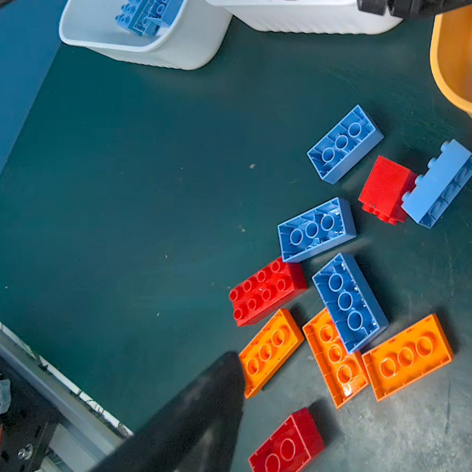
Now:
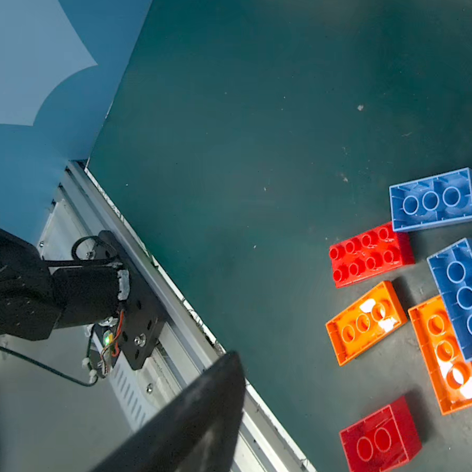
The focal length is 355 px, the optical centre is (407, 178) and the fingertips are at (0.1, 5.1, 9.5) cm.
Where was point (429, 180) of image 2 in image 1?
[309, 213]
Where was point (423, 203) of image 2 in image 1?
[306, 233]
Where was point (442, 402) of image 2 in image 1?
[337, 397]
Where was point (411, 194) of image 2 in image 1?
[296, 228]
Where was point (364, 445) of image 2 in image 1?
[271, 462]
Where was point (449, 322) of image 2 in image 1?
[335, 327]
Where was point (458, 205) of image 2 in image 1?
[333, 228]
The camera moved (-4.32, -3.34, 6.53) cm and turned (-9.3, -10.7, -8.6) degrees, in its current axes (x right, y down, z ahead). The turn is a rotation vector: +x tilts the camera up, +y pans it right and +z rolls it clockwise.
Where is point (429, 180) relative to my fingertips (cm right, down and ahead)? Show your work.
Match in image 1: (309, 213)
Lens distortion: small
With the camera's turn undone = (309, 213) rotated by (9.3, 10.7, 8.6) degrees = (378, 145)
Parallax in x = 378 − 429 = -51 px
Pixels from centre = 378 − 407 = -29 px
Depth = (focal length × move right − pixels from centre × move ahead) / parallax = (355 × (-4.32) − (-29) × 6.53) / (-51) = (-1533.6 − (-189.37)) / (-51) = -1344.23 / (-51) = 26.4 cm
Right of the camera = (x − centre x) × depth / focal length = (429 − 407) × 26.4 / 355 = 1.6 cm
Down from the camera = (y − centre y) × depth / focal length = (180 − 178) × 26.4 / 355 = 0.1 cm
Offset = (right, down, depth) − fingertips = (1.6, 0.1, 26.4) − (0.1, 5.1, 9.5) = (1.5, -5.0, 16.9) cm
Between the fingers? no
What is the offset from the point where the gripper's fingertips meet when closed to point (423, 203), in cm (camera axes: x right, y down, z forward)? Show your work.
Match in image 1: (306, 233)
Lens distortion: small
With the camera's turn undone = (306, 233) rotated by (9.3, 10.7, 8.6) degrees = (373, 164)
Parallax in x = 373 − 423 = -50 px
Pixels from centre = 373 − 407 = -34 px
Depth = (focal length × move right − pixels from centre × move ahead) / parallax = (355 × (-4.32) − (-34) × 6.53) / (-50) = (-1533.6 − (-222.02)) / (-50) = -1311.58 / (-50) = 26.2 cm
Right of the camera ≈ 1.3 cm
Down from the camera ≈ 1.7 cm
Offset = (right, down, depth) − fingertips = (1.3, 1.7, 26.2) − (0.1, 5.1, 9.5) = (1.2, -3.4, 16.7) cm
Between the fingers? no
